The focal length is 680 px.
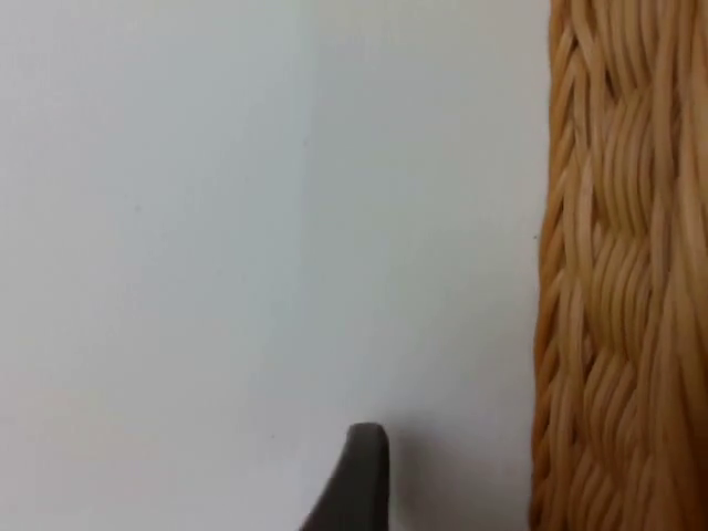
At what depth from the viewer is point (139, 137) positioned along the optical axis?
0.128 m

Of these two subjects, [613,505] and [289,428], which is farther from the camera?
[289,428]

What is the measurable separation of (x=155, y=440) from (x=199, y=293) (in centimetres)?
2.9

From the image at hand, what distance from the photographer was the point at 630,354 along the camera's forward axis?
0.367 ft

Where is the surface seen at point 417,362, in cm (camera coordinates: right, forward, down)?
(1.2, 13.4, 1.7)

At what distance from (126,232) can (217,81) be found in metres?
0.033

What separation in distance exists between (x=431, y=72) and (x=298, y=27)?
2.7 cm

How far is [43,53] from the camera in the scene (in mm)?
121

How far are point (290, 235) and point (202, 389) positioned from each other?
34mm

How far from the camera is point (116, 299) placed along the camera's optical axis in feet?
0.420

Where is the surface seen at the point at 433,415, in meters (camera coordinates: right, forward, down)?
(0.015, 0.134, 0.027)

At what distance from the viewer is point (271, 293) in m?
0.131

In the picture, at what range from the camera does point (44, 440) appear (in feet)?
0.413

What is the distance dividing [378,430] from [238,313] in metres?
0.037

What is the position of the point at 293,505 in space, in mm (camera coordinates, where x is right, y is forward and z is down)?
(-13, 137, 46)

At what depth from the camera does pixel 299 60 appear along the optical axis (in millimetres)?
128

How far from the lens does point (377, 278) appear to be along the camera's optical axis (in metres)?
0.132

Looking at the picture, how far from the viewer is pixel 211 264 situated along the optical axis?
128mm

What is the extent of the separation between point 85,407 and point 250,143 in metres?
0.058
